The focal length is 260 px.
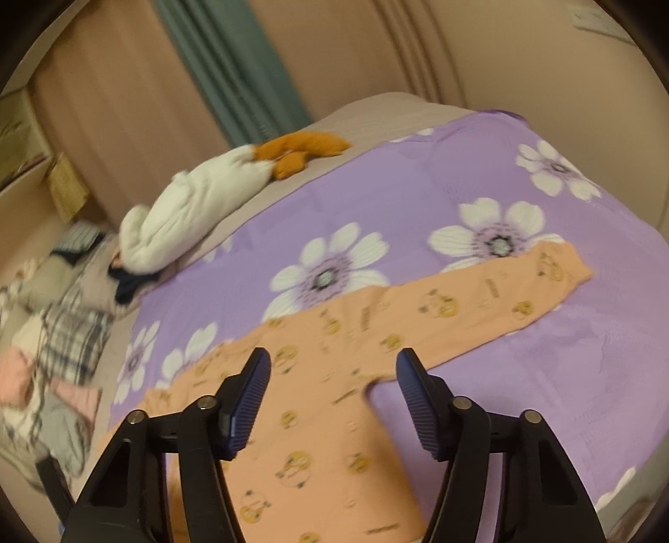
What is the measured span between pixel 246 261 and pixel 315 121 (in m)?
0.959

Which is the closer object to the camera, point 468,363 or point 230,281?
point 468,363

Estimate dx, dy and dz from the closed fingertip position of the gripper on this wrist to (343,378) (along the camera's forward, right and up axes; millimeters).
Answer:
(166, 10, -71)

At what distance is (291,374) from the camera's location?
12.93 inches

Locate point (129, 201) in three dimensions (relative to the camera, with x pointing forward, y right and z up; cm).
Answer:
(117.3, -127.7, 53.9)

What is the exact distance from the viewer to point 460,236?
369 millimetres

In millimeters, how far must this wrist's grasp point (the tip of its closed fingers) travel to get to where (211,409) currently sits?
71

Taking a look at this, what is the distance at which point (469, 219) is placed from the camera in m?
0.385

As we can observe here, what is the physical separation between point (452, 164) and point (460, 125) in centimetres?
15.2

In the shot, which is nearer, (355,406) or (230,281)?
(355,406)

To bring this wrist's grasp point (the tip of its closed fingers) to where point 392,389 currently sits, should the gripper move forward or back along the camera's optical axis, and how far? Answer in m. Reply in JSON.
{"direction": "forward", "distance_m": 0.137}

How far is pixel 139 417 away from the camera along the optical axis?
2.40 inches

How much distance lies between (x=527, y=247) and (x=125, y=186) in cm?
183.4

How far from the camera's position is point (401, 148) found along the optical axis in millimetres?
513

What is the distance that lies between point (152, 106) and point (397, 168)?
134.8 cm

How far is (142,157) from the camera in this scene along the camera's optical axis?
1.033m

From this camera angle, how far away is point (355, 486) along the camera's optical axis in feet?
0.670

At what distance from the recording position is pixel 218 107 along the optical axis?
953 millimetres

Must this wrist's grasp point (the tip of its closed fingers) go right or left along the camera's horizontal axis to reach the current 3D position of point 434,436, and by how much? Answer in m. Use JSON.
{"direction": "right", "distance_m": 0.030}

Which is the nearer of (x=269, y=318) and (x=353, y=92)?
(x=269, y=318)

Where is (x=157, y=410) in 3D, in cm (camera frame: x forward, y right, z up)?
(35.6, -32.6, -22.8)

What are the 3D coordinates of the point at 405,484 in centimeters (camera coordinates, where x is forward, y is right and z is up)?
(18.8, 6.9, -18.9)

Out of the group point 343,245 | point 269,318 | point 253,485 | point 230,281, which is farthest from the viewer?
point 230,281

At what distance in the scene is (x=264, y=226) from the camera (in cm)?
59.9

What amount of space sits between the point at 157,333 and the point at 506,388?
745mm

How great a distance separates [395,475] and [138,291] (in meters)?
0.927

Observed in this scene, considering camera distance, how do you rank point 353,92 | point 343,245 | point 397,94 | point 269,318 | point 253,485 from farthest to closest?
point 353,92 > point 397,94 > point 343,245 > point 269,318 > point 253,485
